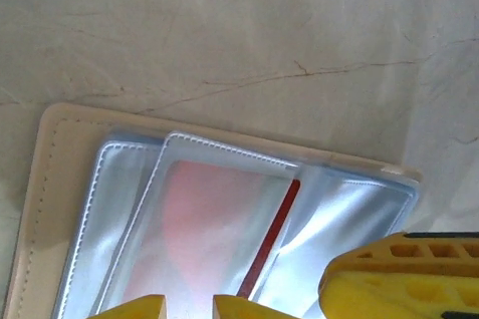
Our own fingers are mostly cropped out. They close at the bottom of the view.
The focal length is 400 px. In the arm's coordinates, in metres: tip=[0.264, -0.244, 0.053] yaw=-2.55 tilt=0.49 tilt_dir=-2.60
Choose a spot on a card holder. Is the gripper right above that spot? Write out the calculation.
Card holder: at (39, 216)
Spot straight below the gripper: (132, 234)
Offset right in the image: about -0.025 m
Offset up in the image: about 0.015 m
Image right, in the arm's axes = (cos(yaw), sin(yaw)) = (cos(-2.55), sin(-2.55)) = (-0.830, -0.558)
Image up, in the arm's axes = (-sin(yaw), cos(yaw)) = (0.558, -0.830)
Move = offset right * image right + offset up * image up = -0.025 * (-0.830, -0.558) + 0.015 * (0.558, -0.830) = (0.029, 0.002) m
New position = tip + move = (0.264, -0.244) + (0.029, 0.002) = (0.293, -0.242) m
Distance to move = sqrt(0.029^2 + 0.002^2) = 0.029 m
Lined up (within 0.02 m)? 0.029 >= 0.02, so no
